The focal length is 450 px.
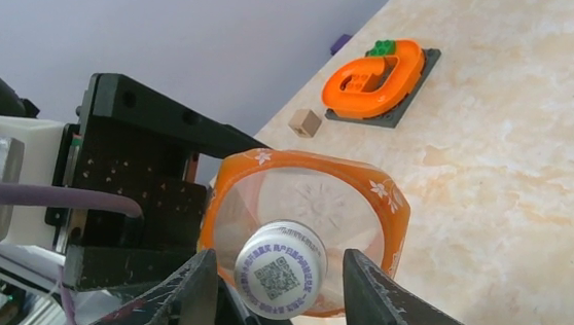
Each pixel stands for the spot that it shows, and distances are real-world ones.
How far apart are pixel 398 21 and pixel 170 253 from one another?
0.60 m

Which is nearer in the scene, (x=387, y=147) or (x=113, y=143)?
(x=113, y=143)

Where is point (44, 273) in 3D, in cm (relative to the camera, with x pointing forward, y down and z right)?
(76.2, 19.3, -42.2)

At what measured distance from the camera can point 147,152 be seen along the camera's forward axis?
9.27 inches

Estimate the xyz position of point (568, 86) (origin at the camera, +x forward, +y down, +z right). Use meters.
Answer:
(0.449, -0.076, 0.285)

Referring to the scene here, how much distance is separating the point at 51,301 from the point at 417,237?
0.73 metres

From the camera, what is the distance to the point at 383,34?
2.347 feet

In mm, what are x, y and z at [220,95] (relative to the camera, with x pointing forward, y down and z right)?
(780, -115, -114)

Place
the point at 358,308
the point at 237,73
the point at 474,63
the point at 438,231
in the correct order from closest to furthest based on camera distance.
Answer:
the point at 358,308, the point at 438,231, the point at 474,63, the point at 237,73

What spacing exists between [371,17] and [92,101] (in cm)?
64.2

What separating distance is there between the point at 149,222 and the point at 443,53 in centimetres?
48.9

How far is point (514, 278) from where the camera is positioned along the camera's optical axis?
0.37 m

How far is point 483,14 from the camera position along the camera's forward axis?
59.6cm

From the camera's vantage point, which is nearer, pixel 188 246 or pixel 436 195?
pixel 188 246

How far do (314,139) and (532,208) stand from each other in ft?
1.08

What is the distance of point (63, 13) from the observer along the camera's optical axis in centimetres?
63.9

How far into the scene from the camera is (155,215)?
0.800 ft

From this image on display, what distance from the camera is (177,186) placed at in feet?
0.85

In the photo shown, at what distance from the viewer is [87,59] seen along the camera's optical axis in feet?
2.21

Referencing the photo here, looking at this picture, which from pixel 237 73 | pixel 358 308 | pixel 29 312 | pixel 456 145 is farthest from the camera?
pixel 29 312

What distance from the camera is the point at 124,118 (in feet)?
0.69

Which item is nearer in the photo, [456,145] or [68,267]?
[68,267]

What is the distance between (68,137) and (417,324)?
188 mm
